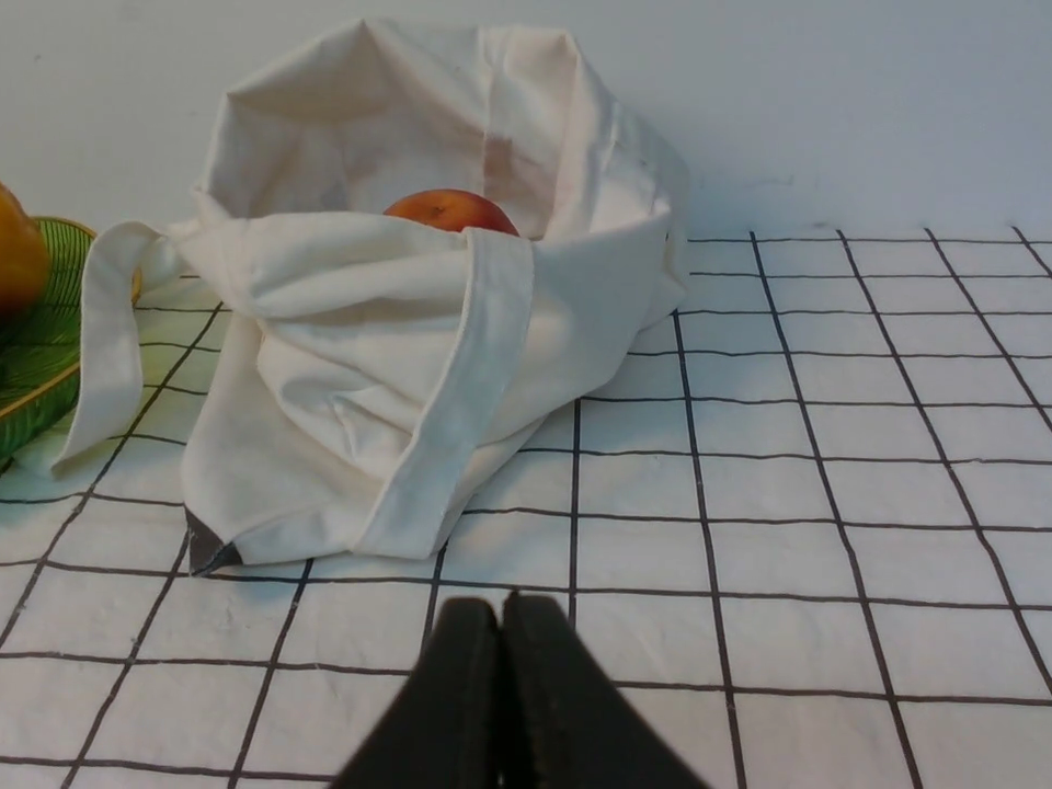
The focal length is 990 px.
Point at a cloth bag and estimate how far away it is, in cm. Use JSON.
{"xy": [391, 361], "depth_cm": 37.4}
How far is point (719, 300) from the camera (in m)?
0.534
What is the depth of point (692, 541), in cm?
38.2
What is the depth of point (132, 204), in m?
0.606
